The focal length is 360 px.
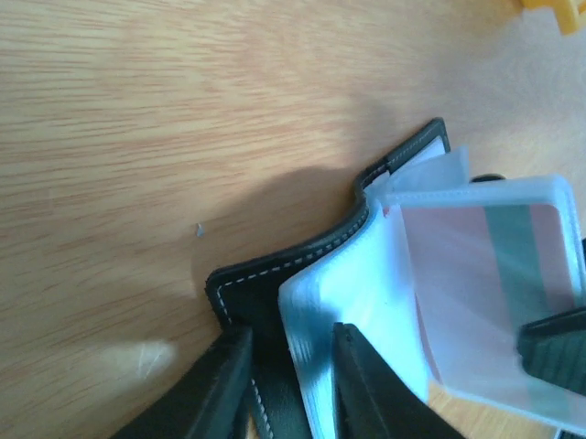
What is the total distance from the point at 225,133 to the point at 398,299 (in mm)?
81

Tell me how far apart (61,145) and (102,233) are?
0.064 ft

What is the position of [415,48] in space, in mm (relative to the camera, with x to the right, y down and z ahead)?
(58, -78, 165)

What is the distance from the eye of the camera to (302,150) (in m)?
0.117

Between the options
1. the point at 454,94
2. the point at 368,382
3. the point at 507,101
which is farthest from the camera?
the point at 507,101

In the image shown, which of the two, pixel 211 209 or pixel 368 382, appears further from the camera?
pixel 211 209

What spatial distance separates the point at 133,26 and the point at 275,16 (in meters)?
0.045

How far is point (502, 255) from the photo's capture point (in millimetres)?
103

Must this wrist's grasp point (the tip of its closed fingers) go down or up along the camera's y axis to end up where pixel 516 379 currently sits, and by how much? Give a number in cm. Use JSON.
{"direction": "down", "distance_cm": 1.9}

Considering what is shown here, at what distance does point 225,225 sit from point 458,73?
168mm

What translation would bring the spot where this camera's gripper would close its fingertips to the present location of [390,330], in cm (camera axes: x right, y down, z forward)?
(3.4, 0.5, 2.7)

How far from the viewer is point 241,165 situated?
101 mm

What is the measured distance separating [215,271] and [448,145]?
0.465 feet

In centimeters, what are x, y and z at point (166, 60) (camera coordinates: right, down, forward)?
(-3.0, -3.8, 8.6)

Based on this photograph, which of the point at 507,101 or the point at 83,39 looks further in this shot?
the point at 507,101

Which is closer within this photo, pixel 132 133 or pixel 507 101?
pixel 132 133

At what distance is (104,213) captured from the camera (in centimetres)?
7.8

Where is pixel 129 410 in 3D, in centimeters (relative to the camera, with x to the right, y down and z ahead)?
(-3.7, 4.4, 8.2)

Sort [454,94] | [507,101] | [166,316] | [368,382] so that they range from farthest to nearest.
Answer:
[507,101]
[454,94]
[166,316]
[368,382]

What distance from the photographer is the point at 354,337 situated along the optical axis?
8.3 centimetres

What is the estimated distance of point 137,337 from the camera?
3.26 inches

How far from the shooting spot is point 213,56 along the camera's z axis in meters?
0.095

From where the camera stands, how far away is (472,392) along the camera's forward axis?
13.0 centimetres

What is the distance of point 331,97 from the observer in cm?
12.7

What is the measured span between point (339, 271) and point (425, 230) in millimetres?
36

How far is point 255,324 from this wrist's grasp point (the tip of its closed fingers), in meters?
0.012

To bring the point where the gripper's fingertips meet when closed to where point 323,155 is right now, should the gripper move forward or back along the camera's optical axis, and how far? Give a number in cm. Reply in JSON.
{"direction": "forward", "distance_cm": 2.9}
